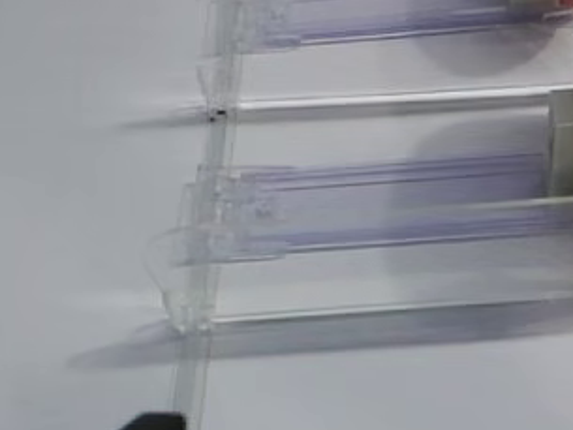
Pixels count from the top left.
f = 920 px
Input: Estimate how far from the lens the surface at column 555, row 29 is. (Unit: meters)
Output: Approx. 0.391 m
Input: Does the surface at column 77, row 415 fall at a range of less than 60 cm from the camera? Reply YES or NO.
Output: YES
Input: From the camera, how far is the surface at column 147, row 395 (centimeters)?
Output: Approx. 32.2 cm
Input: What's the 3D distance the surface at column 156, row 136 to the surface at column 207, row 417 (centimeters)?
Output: Approx. 13.5 cm
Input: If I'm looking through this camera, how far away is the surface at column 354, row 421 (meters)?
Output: Approx. 0.300 m
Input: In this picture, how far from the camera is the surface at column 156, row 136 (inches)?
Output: Approx. 15.6 in
